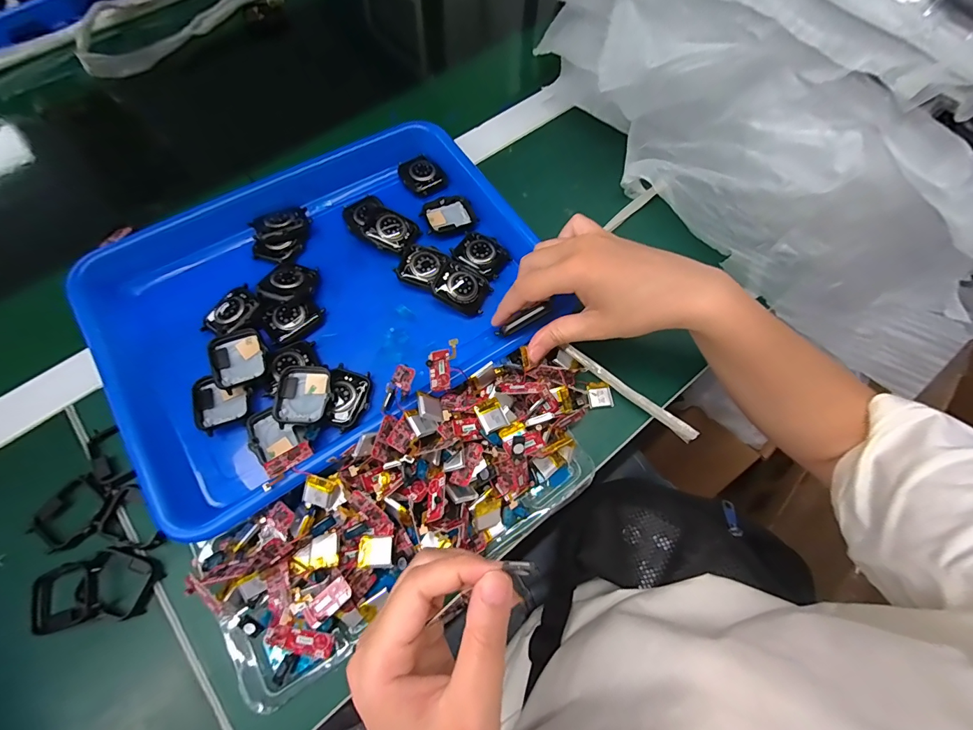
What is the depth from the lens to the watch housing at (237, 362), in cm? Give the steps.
Opposite edges: (211, 369), (266, 350)
Real span parallel to the image plane ≈ 4.2 cm
Span in pixels = √((266 - 211)² + (369 - 350)²) = 58 px
Focal length ≈ 410 px
Distance = focal length × real span / span in pixels = 410 × 4.2 / 58 = 29.7 cm
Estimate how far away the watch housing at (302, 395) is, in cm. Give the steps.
Opposite edges: (302, 366), (302, 425)
Real span parallel to the image plane ≈ 4.2 cm
Span in pixels = 425 - 366 = 59 px
Distance = focal length × real span / span in pixels = 410 × 4.2 / 59 = 29.2 cm
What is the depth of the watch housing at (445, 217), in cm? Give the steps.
Opposite edges: (420, 215), (475, 215)
Real span parallel to the image plane ≈ 4.9 cm
Span in pixels = 475 - 420 = 55 px
Distance = focal length × real span / span in pixels = 410 × 4.9 / 55 = 36.5 cm
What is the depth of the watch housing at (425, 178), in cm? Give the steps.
Opposite edges: (413, 158), (432, 194)
Real span parallel to the image plane ≈ 3.8 cm
Span in pixels = √((432 - 413)² + (194 - 158)²) = 41 px
Distance = focal length × real span / span in pixels = 410 × 3.8 / 41 = 38.0 cm
